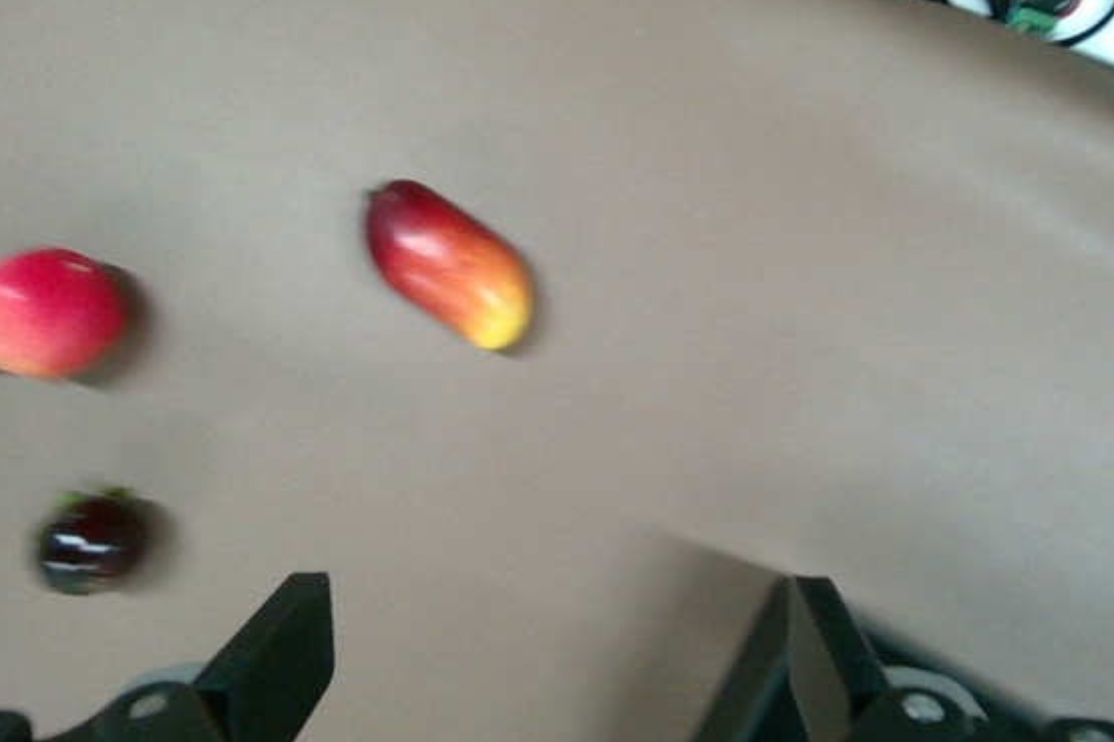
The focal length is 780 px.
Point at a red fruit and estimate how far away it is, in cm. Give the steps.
Location: (43, 312)
Endpoints: (43, 250), (43, 377)
Size in pixels = 377 - 250 = 127 px
Real size ≈ 7.6 cm
Depth = focal length * real size / size in pixels = 780 * 7.6 / 127 = 46.7 cm
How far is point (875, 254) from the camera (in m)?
0.500
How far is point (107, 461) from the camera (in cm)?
50.7
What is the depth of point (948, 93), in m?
0.504
